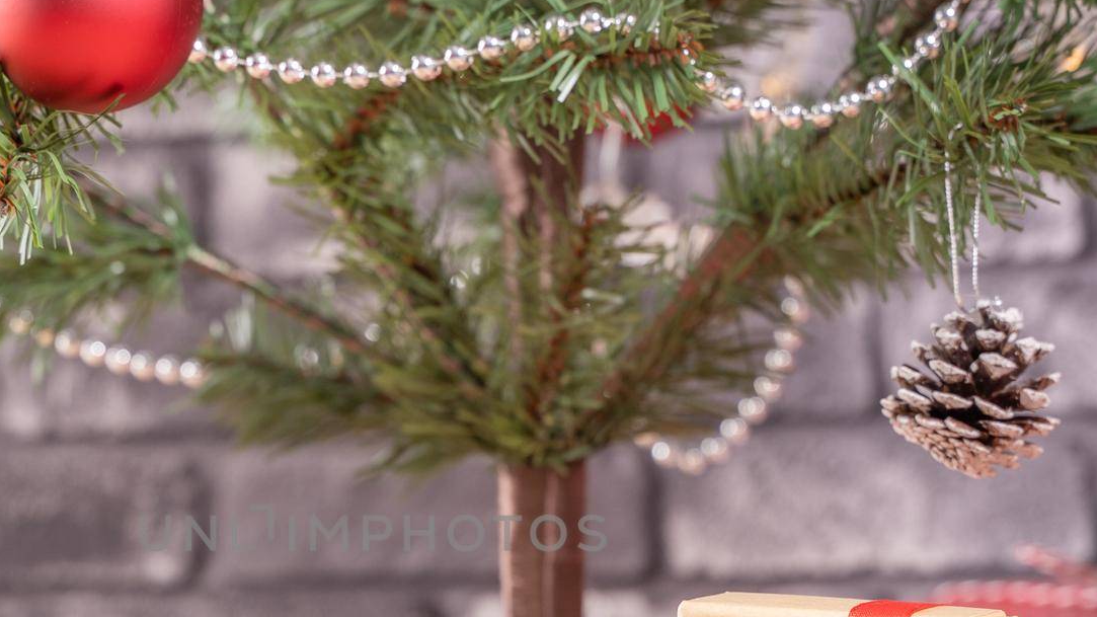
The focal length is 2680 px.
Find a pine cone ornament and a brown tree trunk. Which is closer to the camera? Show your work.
Pine cone ornament: at (974, 392), depth ≈ 77.6 cm
Brown tree trunk: at (552, 506), depth ≈ 90.4 cm
Compare the depths: 77.6 < 90.4
Closer to the camera: pine cone ornament
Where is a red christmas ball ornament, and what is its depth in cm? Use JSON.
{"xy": [90, 0], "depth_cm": 69.0}
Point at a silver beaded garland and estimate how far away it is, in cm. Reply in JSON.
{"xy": [458, 62], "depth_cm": 75.9}
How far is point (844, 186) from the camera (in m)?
0.79
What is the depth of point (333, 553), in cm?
129.1
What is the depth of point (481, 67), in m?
0.76
